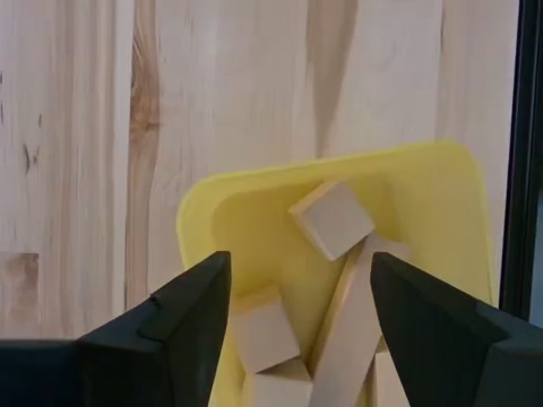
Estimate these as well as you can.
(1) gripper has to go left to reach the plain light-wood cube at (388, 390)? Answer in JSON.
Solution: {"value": false}
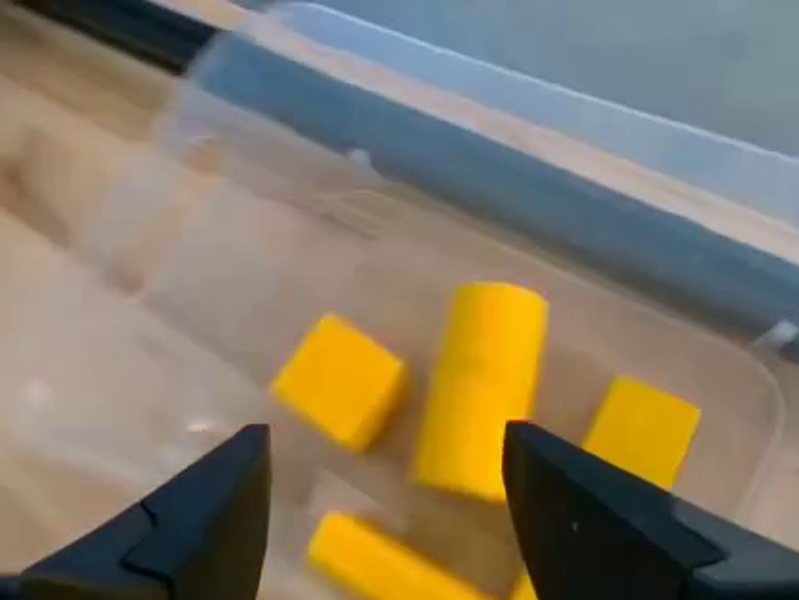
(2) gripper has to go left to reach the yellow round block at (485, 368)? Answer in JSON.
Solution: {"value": false}
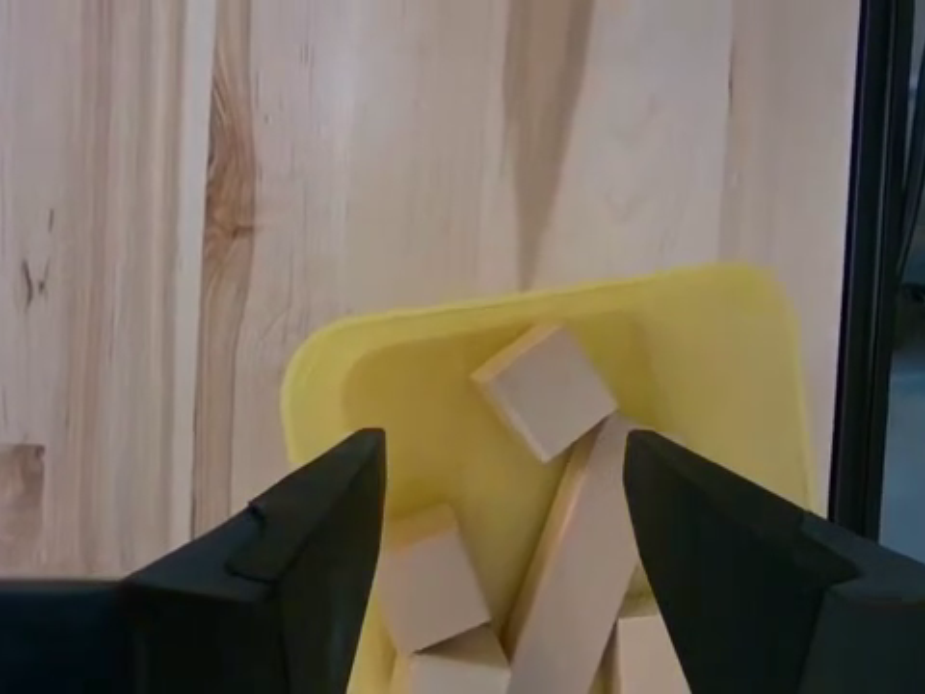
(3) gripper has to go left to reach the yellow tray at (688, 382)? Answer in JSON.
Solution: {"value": false}
